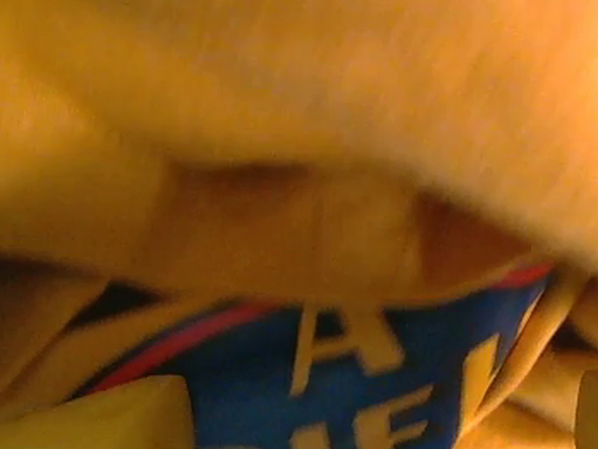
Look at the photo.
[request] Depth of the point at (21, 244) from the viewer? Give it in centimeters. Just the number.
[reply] 8.9
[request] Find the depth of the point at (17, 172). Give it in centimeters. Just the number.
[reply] 8.3
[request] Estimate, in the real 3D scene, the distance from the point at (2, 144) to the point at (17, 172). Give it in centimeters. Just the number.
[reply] 0.4
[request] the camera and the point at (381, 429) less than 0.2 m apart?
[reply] yes
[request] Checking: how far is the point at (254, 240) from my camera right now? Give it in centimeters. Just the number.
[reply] 9.6
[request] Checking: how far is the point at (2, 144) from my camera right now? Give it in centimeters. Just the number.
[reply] 8.1
